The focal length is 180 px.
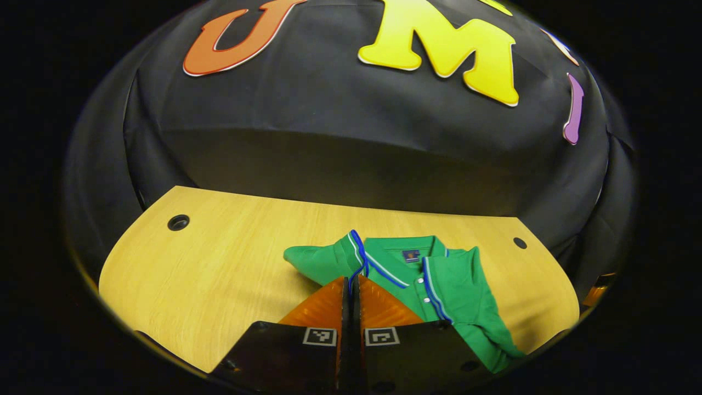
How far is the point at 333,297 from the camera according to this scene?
0.290 feet

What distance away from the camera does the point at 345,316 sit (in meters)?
0.07

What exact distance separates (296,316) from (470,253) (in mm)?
337

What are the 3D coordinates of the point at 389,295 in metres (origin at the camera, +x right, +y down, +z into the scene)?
(0.024, 0.065, 0.089)

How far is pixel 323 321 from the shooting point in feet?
0.21

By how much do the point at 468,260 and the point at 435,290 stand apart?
118mm

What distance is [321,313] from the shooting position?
0.07 metres

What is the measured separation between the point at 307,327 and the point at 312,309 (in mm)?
21

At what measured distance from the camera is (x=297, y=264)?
16.4 cm

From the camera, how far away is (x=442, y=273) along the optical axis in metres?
0.23

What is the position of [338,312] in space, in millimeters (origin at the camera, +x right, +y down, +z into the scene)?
(-5, 63, 70)

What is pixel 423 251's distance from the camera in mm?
277

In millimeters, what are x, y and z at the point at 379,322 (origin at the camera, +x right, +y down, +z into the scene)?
(14, 64, 62)

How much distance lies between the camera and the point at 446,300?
0.19 metres

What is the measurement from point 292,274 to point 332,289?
0.17m

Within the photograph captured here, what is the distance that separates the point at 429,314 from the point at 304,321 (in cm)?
20.6

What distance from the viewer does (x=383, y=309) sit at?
2.91 inches

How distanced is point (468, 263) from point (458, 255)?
2.8cm
